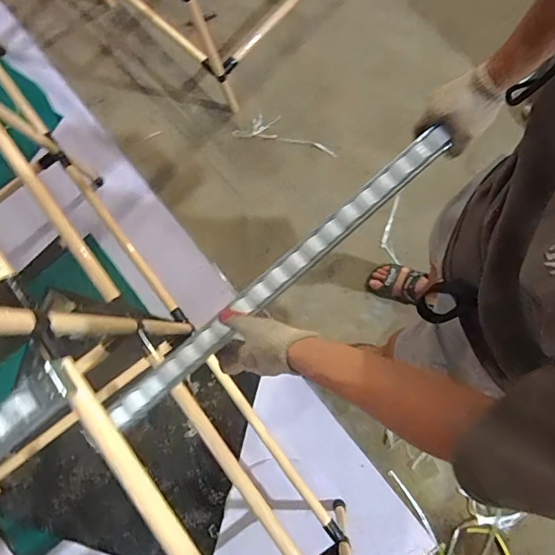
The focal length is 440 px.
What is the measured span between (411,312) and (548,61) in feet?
3.109

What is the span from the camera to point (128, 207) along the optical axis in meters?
1.516

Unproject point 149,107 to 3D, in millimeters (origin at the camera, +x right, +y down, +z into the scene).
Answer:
(-467, -618, 1616)

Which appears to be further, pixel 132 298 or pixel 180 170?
pixel 180 170

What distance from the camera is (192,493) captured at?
1.383 metres

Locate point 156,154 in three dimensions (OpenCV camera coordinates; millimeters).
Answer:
(-428, -436, 1579)

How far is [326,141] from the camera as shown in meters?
1.551

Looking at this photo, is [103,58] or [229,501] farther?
[103,58]

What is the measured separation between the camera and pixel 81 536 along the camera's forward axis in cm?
145.1

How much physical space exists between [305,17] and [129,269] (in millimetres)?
1090

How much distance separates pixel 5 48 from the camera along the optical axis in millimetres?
1657

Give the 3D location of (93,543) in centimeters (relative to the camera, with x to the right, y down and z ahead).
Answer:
(-59.7, 86.1, 144.1)

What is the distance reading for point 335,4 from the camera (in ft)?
5.264

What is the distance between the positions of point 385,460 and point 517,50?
1.198 metres

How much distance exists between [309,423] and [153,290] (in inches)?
25.74

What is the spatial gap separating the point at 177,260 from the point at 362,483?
922 mm

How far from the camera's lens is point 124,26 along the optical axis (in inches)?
65.72

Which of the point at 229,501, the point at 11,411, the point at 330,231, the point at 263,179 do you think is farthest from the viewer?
the point at 263,179

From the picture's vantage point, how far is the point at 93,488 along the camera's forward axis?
139.9cm

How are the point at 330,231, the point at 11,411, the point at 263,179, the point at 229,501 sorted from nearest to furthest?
the point at 11,411
the point at 330,231
the point at 229,501
the point at 263,179

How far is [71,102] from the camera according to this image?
1639 mm

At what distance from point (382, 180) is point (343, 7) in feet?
4.119
